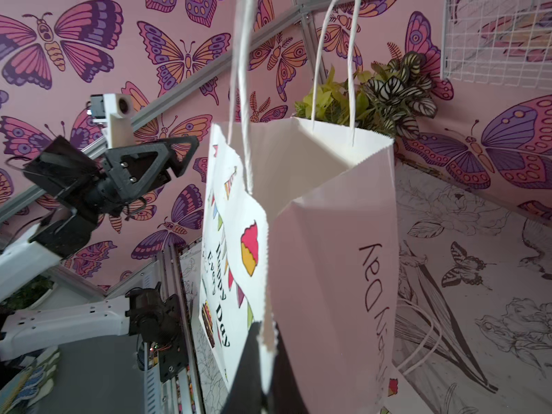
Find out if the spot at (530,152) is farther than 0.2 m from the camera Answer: Yes
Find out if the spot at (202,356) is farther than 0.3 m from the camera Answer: Yes
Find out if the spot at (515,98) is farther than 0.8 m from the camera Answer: No
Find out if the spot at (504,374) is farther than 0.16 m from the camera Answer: Yes
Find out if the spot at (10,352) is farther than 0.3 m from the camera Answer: Yes
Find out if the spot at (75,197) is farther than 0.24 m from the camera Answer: Yes
